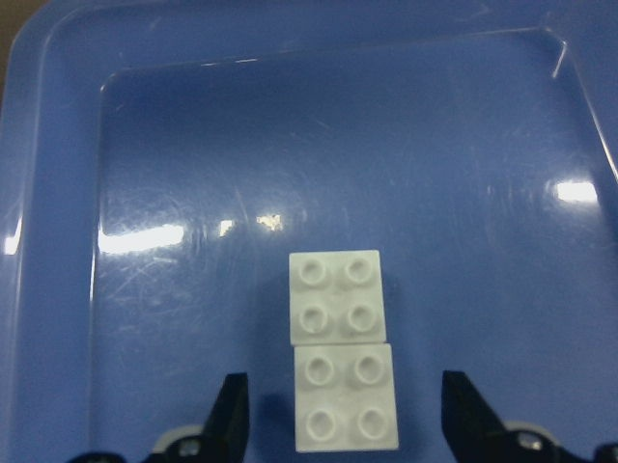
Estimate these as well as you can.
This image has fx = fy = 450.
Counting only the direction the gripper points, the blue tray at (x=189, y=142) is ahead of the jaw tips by 50 millimetres.
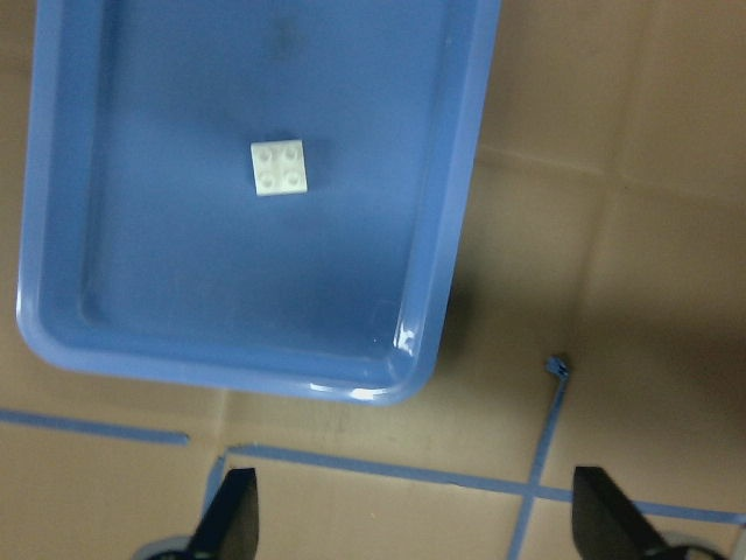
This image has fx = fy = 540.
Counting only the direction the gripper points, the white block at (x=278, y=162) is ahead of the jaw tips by 194 millimetres.
